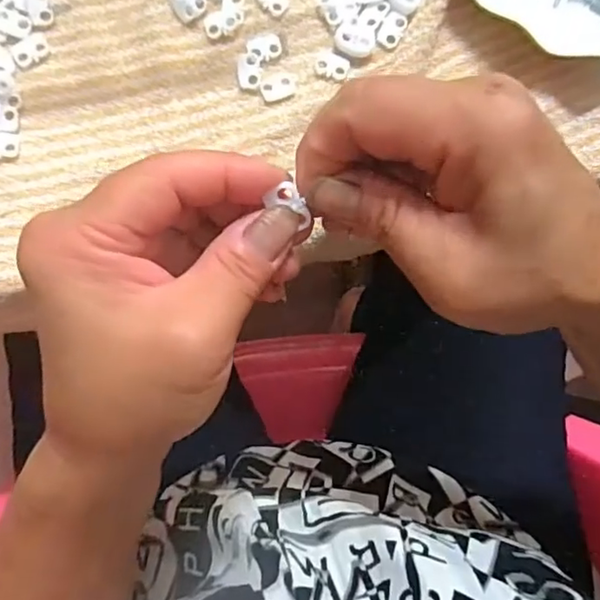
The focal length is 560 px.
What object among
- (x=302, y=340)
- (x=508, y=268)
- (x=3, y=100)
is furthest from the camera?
(x=302, y=340)

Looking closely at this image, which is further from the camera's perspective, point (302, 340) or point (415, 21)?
point (302, 340)

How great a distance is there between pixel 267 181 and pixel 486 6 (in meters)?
0.207

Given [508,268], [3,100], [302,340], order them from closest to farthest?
[508,268]
[3,100]
[302,340]

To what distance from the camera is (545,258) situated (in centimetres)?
15.1

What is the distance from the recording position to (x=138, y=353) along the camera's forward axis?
0.158 metres

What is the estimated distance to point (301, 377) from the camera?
52.3 cm

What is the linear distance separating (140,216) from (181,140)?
0.497 feet

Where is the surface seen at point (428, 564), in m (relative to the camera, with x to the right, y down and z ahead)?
(0.050, 0.101, 0.221)

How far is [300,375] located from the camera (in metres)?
0.523

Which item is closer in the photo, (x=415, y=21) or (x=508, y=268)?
(x=508, y=268)

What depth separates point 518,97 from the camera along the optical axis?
0.476 feet

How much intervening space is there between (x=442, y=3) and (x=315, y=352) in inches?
12.41

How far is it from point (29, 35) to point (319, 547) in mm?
293

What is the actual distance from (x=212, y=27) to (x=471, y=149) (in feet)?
0.694

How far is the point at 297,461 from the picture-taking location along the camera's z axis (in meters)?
0.350

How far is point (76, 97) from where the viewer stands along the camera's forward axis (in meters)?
0.299

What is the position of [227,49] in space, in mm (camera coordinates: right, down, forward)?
(-39, -138, 306)

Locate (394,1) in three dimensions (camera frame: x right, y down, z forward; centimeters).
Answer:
(5.3, -16.7, 30.5)

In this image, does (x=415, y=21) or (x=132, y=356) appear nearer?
(x=132, y=356)

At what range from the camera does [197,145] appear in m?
0.306

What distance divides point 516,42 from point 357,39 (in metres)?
0.095

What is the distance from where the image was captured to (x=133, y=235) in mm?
169
